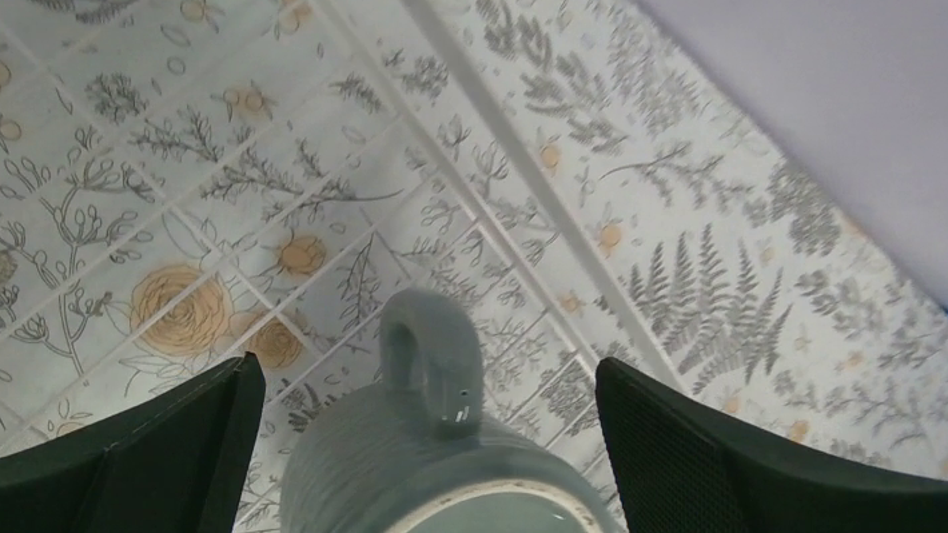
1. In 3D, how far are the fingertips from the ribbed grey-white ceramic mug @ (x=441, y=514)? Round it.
4 cm
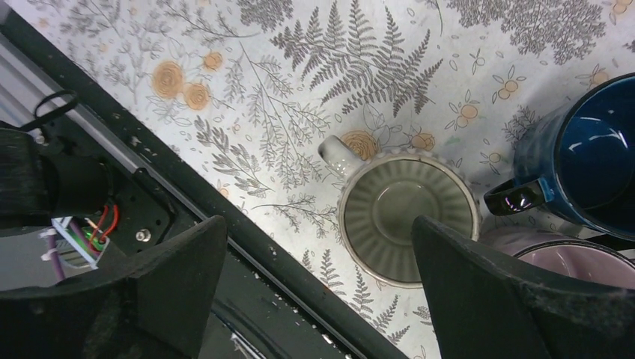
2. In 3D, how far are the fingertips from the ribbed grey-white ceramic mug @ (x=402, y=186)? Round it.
15 cm
